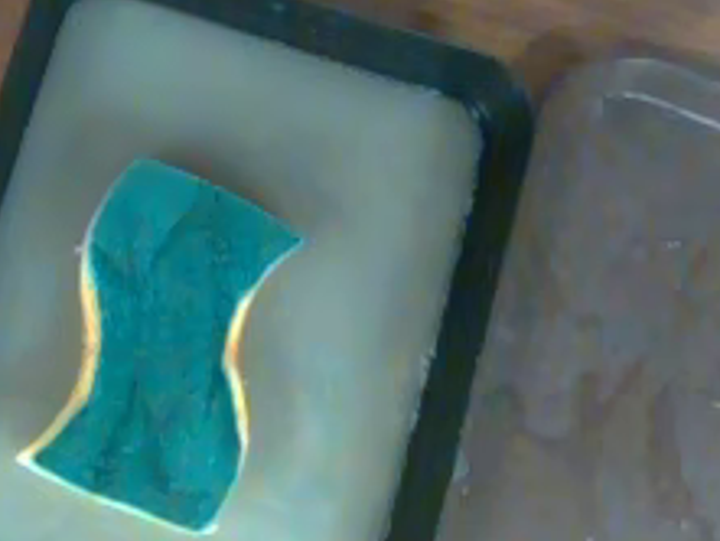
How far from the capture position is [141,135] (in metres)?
0.396

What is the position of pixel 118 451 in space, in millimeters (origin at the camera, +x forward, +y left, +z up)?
(346, 80, -59)

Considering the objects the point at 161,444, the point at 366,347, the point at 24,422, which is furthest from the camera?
the point at 366,347

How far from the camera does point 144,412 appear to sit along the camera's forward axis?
351 millimetres

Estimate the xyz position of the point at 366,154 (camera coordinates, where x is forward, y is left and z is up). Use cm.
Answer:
(41.5, -0.1, 4.6)

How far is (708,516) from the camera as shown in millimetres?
433

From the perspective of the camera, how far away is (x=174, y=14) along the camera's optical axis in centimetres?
40.3

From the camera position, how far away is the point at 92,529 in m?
0.375

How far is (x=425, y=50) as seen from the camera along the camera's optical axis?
40.1 cm

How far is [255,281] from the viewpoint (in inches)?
14.51

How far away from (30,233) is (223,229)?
7.5 centimetres

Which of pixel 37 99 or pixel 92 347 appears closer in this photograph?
pixel 92 347

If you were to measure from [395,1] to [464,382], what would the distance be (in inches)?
6.13

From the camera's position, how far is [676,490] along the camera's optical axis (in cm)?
43.1

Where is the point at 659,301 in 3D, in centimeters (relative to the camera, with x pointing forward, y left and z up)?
(43.9, -11.8, -1.1)

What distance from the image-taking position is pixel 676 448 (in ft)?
1.421

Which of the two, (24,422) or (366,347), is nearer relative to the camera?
(24,422)

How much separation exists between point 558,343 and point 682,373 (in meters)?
0.052

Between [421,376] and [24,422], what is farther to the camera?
[421,376]

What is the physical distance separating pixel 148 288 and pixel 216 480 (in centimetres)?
6.8

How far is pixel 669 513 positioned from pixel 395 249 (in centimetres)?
14.6

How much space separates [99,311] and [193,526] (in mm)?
77

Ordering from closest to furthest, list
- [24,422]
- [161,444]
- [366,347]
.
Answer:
[161,444], [24,422], [366,347]
